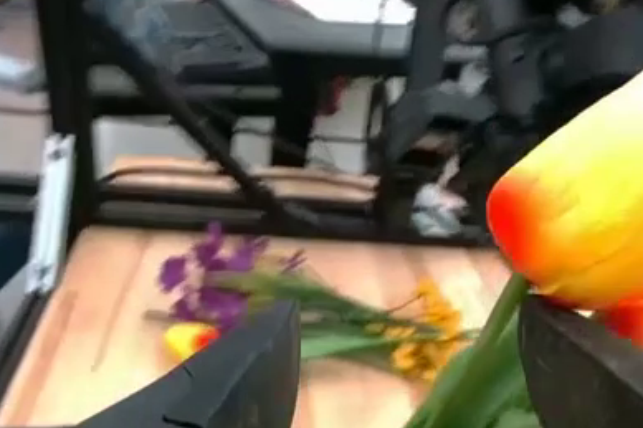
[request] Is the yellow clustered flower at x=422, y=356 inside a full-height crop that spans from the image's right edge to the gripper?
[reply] Yes
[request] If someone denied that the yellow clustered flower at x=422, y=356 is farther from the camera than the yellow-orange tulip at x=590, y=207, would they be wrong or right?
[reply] Wrong
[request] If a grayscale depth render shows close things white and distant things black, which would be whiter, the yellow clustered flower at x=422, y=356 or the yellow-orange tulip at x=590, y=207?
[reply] The yellow-orange tulip
